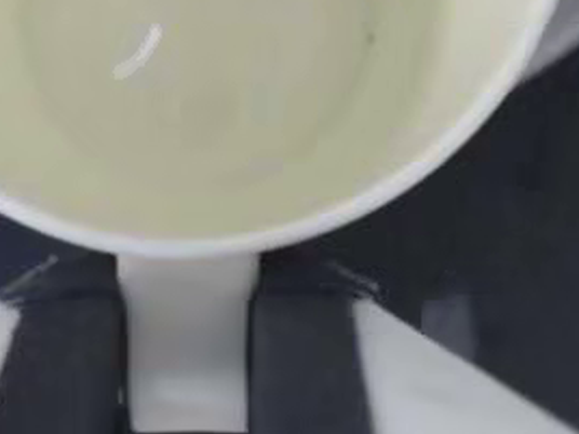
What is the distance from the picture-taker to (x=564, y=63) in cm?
28.3

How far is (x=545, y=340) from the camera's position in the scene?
0.279m

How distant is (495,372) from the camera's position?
0.913 feet

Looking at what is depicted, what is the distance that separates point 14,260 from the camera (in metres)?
0.272

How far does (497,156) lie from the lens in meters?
0.283

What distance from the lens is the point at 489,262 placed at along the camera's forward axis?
28.0 cm

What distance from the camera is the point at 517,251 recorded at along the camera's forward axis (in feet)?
0.922

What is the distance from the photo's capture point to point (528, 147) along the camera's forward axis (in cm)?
28.3

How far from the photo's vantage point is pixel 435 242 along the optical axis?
280 millimetres
